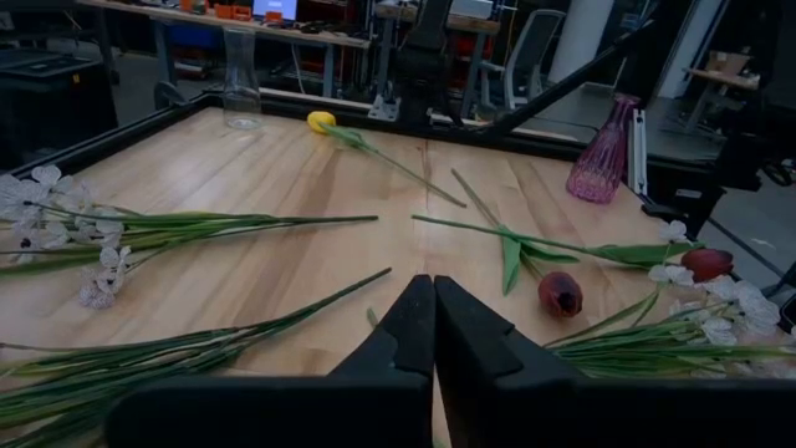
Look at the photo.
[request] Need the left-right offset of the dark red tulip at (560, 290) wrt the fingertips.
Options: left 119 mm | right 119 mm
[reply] right 119 mm
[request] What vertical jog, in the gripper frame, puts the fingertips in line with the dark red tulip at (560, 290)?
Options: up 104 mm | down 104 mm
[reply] down 104 mm
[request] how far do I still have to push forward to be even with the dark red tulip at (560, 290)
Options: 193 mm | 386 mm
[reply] 193 mm
